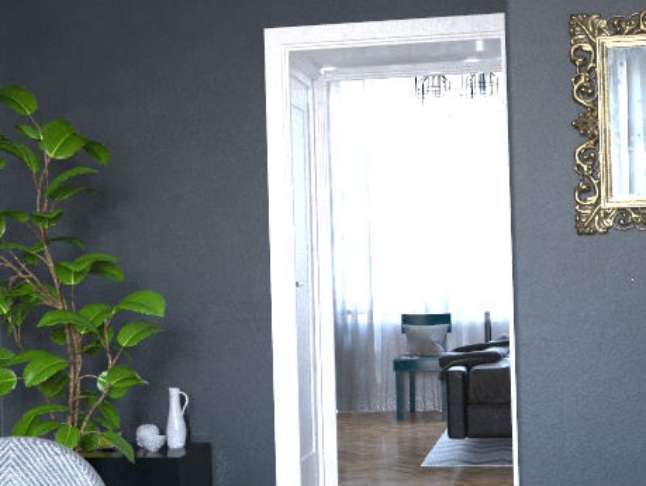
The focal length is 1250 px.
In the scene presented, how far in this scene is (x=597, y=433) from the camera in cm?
435

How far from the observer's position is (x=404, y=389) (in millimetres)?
10151

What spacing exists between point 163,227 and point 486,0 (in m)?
1.81

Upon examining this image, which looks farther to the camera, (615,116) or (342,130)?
(342,130)

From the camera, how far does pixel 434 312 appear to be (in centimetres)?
1014

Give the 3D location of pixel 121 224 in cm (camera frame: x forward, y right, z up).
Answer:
(589, -95, 9)

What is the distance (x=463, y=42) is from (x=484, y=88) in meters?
1.98

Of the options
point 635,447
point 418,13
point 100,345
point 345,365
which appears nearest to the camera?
point 635,447

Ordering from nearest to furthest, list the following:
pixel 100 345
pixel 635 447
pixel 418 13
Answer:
1. pixel 635 447
2. pixel 100 345
3. pixel 418 13

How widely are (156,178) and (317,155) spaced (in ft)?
3.58

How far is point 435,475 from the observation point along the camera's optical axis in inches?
274

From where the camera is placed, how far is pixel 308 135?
6550 millimetres

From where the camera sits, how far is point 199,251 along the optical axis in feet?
19.1

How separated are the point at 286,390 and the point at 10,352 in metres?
1.29

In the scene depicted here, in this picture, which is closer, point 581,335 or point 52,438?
point 581,335

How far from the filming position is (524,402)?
14.4 ft

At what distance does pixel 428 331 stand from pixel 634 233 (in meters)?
5.59

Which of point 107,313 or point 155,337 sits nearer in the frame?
point 107,313

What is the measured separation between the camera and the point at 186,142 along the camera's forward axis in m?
5.84

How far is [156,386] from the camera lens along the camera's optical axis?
584 cm

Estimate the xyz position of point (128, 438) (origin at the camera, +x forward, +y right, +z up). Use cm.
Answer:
(586, -91, -92)

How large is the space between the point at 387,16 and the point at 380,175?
4.57 m

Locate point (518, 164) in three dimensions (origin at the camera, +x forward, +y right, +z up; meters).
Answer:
(4.42, 0.69, 0.28)
